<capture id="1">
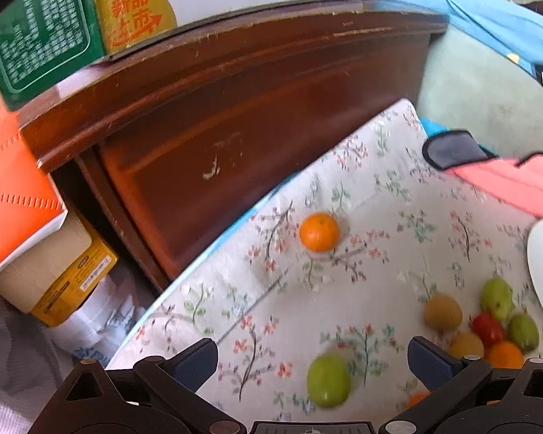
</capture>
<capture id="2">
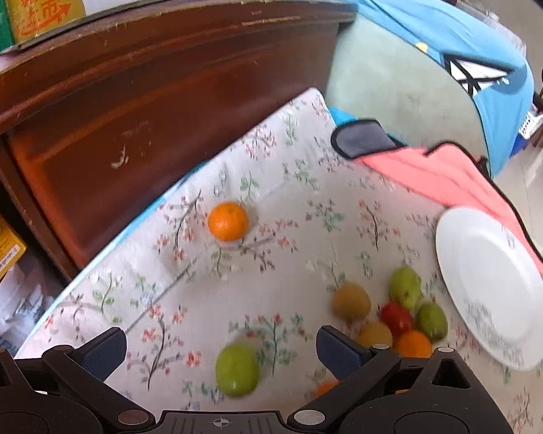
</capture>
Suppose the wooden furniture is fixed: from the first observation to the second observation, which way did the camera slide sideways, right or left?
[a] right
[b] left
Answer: a
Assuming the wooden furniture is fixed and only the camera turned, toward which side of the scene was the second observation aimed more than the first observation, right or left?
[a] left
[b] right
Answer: b
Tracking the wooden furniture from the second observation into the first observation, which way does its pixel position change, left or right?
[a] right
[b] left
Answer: a
